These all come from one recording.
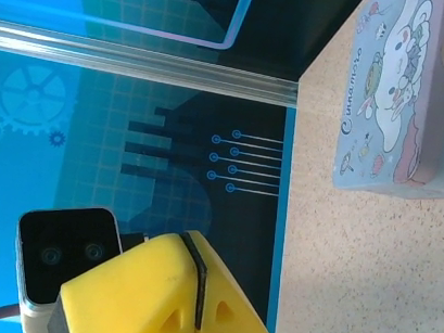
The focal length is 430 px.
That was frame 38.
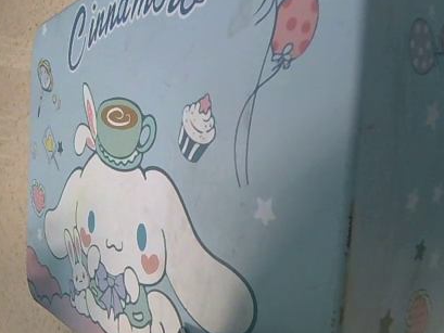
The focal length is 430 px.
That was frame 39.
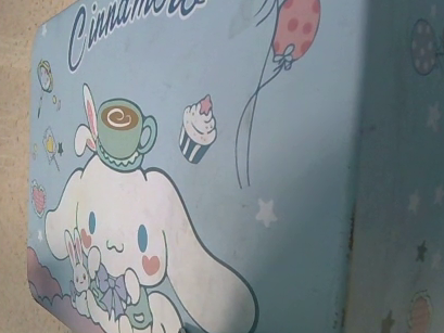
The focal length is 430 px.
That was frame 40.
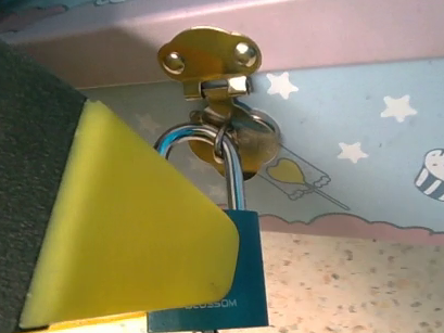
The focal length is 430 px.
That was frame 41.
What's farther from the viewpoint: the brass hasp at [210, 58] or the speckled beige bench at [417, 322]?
the speckled beige bench
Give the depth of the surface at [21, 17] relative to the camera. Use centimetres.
about 10.7cm
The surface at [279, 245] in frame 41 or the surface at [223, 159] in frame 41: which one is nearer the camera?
the surface at [223, 159] in frame 41
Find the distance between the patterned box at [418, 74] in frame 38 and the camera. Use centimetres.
about 30.2cm
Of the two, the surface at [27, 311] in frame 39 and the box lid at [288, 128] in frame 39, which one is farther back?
the surface at [27, 311] in frame 39
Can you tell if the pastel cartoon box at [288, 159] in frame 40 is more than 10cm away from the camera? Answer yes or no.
no
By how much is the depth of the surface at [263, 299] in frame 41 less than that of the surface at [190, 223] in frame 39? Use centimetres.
2.4cm
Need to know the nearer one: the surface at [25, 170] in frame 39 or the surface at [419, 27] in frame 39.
the surface at [419, 27] in frame 39
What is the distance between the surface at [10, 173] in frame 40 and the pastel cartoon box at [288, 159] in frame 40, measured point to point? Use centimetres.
about 47.5cm
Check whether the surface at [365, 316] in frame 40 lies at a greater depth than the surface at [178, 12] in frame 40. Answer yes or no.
no
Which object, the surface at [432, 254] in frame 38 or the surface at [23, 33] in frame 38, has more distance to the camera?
the surface at [23, 33] in frame 38
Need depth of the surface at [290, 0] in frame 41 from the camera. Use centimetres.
about 7.9cm
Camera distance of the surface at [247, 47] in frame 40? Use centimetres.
about 9.3cm
